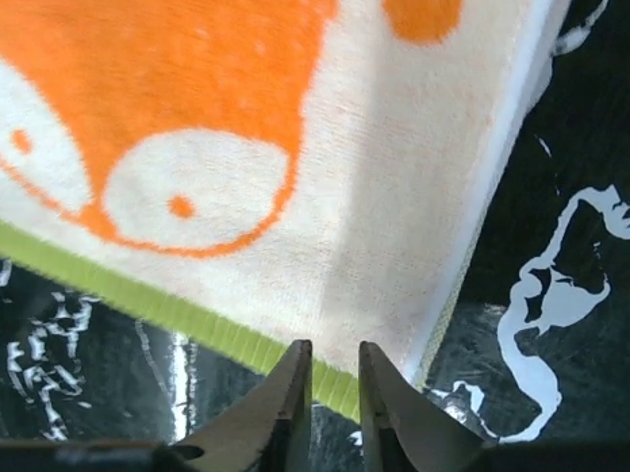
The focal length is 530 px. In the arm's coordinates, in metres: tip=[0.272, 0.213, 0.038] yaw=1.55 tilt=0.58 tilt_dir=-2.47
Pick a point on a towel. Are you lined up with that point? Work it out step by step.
Towel: pixel (246, 148)
Going straight down, the gripper lands at: (363, 317)
Gap right in the picture ≈ -0.036 m
Gap up in the picture ≈ 0.052 m
Picture right, in the arm's axes = (cos(yaw), sin(yaw)) = (cos(1.55), sin(1.55)) = (0.021, 1.000)
Picture up, in the arm's axes = (-sin(yaw), cos(yaw)) = (-1.000, 0.021)
Move = gap right * picture right + gap up * picture up = -0.036 * (0.021, 1.000) + 0.052 * (-1.000, 0.021) = (-0.053, -0.035) m
Goal = tip + move = (0.272, 0.213) + (-0.053, -0.035) = (0.219, 0.178) m
Length of the move = sqrt((-0.053)^2 + (-0.035)^2) = 0.064 m
Lined up (within 0.02 m)? 0.064 >= 0.02, so no
